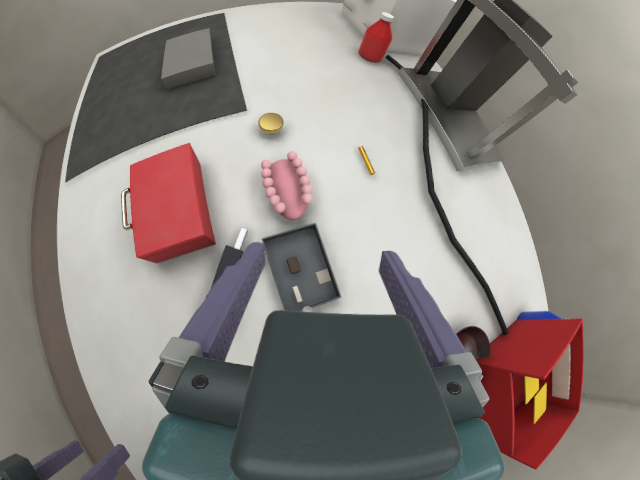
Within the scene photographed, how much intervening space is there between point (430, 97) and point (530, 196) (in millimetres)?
1003

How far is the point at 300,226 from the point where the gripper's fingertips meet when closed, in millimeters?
292

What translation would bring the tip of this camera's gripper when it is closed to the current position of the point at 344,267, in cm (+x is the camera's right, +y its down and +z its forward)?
(4.4, 3.9, 28.5)

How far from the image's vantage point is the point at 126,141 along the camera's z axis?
1.380ft

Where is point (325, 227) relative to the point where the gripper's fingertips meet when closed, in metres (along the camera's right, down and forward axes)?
(0.008, -0.036, 0.295)

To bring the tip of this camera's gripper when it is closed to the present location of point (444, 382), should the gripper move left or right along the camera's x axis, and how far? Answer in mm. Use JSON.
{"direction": "right", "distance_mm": 32}

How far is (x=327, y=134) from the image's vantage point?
1.682 ft

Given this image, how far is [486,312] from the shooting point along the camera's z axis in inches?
19.32

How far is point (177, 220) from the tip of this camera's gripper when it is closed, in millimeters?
291

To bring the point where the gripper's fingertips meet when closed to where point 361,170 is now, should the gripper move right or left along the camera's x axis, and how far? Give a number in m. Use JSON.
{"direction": "right", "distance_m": 0.088}

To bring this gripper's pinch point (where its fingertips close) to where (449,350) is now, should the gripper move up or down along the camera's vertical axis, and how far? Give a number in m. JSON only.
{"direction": "down", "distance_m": 0.029}

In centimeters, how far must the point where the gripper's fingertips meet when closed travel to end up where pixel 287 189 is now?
28.9

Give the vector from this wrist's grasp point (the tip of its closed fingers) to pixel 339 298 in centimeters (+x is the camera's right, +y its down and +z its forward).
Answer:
(3.4, 9.6, 27.0)

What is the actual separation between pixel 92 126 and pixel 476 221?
1.078 meters

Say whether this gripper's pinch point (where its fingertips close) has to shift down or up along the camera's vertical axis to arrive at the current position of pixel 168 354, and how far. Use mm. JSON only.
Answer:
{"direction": "down", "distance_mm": 25}

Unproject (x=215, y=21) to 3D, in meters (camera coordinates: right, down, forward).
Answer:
(-0.372, -0.778, 0.559)

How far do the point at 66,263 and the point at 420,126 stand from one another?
962 millimetres

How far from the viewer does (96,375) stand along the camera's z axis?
0.304 meters

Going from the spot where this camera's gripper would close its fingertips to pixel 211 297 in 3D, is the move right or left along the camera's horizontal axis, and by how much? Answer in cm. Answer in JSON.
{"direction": "left", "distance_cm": 5.1}

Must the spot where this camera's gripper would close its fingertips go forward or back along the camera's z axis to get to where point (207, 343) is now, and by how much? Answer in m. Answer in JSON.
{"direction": "back", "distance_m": 0.093}
